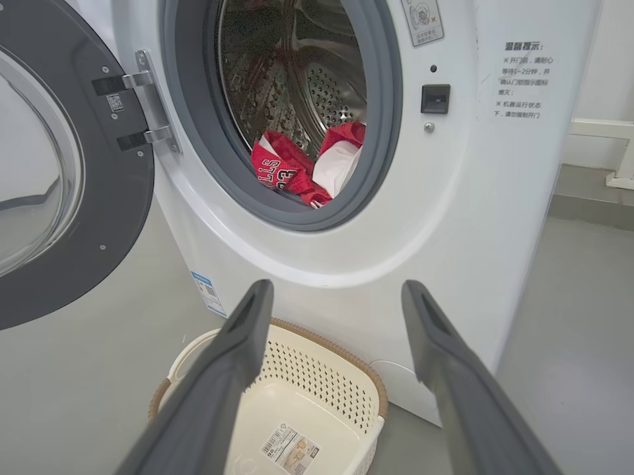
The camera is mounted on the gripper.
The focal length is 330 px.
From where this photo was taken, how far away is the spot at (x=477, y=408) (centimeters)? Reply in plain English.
The camera sees the spot at (x=477, y=408) at a depth of 6.1 cm.
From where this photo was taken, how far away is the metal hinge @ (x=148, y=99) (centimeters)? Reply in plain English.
The camera sees the metal hinge @ (x=148, y=99) at a depth of 48.4 cm.
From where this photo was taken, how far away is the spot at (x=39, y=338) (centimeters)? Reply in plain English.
The camera sees the spot at (x=39, y=338) at a depth of 80.4 cm.
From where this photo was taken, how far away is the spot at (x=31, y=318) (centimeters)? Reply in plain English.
The camera sees the spot at (x=31, y=318) at a depth of 46.2 cm.
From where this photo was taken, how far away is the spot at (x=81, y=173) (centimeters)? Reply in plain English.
The camera sees the spot at (x=81, y=173) at a depth of 44.9 cm.
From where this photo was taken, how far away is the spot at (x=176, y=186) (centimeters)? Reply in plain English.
The camera sees the spot at (x=176, y=186) at a depth of 55.4 cm.
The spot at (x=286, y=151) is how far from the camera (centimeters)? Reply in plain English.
From the look of it, the spot at (x=286, y=151) is 54.2 cm from the camera.
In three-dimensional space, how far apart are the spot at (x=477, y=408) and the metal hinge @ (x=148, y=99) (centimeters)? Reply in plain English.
The straight-line distance between the spot at (x=477, y=408) and the metal hinge @ (x=148, y=99) is 55.5 cm.
